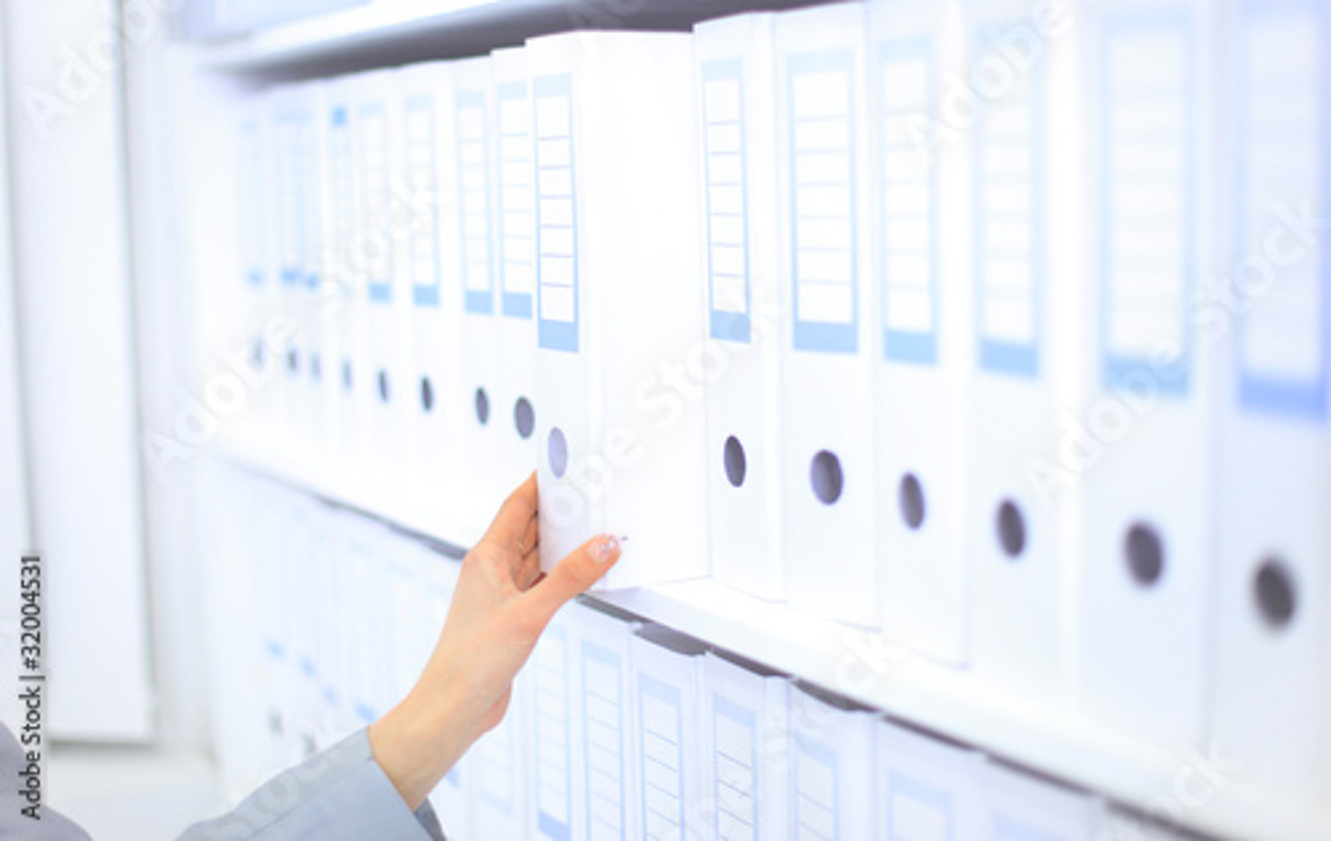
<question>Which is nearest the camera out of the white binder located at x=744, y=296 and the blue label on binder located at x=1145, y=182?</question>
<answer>the blue label on binder</answer>
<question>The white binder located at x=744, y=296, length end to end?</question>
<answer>32.4 cm</answer>
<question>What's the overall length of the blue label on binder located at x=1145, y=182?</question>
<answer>17.0 cm</answer>
